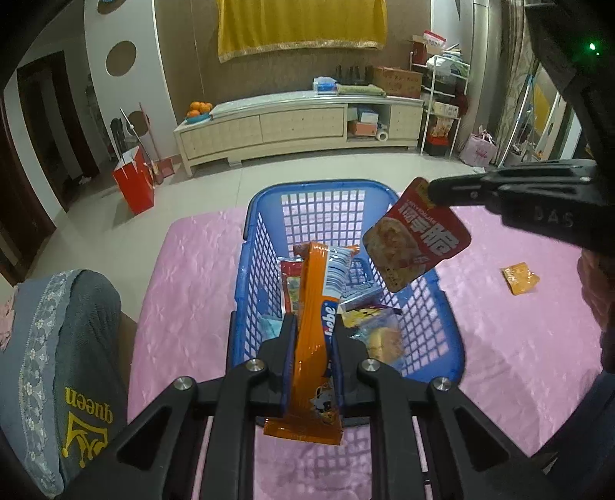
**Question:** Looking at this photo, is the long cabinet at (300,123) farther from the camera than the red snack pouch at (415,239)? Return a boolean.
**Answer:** true

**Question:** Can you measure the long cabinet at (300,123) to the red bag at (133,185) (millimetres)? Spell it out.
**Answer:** one thousand one hundred thirty-three millimetres

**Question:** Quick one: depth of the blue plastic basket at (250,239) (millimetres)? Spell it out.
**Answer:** two hundred thirty-three millimetres

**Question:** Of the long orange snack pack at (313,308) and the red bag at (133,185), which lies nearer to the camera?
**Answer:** the long orange snack pack

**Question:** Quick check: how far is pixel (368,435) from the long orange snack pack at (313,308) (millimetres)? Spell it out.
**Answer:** two hundred sixteen millimetres

